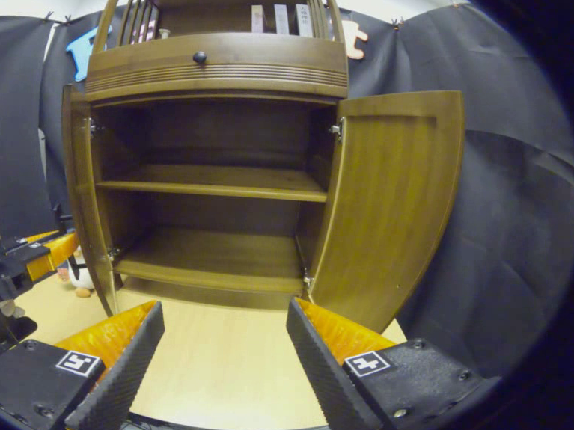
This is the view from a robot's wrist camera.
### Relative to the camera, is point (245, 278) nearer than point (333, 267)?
no

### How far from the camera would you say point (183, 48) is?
around 30.9 cm

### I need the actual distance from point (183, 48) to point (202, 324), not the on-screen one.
around 68.5 cm

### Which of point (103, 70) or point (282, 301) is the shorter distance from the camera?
point (103, 70)

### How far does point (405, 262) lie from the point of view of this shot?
around 24.7 cm

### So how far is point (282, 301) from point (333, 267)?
around 28.5 cm

